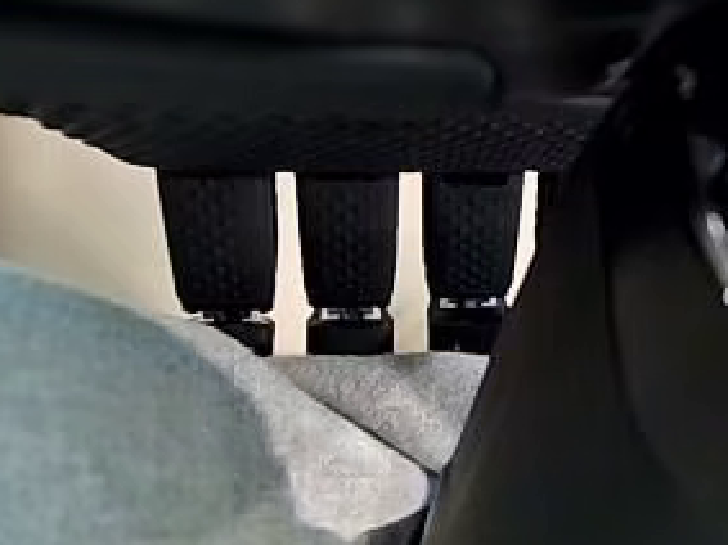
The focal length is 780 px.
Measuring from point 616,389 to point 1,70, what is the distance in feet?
0.21

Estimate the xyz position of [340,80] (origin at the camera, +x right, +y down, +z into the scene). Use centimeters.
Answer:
(-0.2, -1.7, 7.0)

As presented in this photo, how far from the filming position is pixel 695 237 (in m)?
0.07

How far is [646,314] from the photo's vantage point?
7.0 cm

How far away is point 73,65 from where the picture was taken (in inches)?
2.81

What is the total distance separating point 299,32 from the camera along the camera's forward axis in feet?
0.21

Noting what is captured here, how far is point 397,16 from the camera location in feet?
0.22

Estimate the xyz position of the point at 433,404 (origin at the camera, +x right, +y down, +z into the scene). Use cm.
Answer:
(1.2, 2.2, 12.9)

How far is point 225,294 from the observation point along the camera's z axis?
13.7 centimetres

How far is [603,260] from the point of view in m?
0.07

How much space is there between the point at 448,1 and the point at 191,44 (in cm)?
2.2

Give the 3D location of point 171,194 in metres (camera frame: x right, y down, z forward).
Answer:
(-0.028, -0.011, 0.115)

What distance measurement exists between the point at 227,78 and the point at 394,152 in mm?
33

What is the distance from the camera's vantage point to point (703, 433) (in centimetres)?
6.9

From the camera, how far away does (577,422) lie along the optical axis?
0.08 meters
